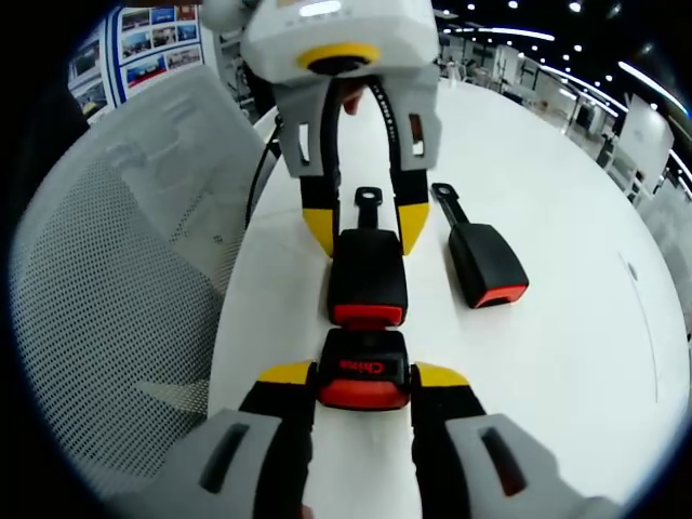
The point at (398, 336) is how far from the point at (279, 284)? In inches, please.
4.1 inches
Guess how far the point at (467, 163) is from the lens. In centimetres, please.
29.1 centimetres
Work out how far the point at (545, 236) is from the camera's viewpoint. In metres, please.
0.206 metres
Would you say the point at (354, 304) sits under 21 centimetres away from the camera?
yep
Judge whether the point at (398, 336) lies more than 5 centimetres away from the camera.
yep
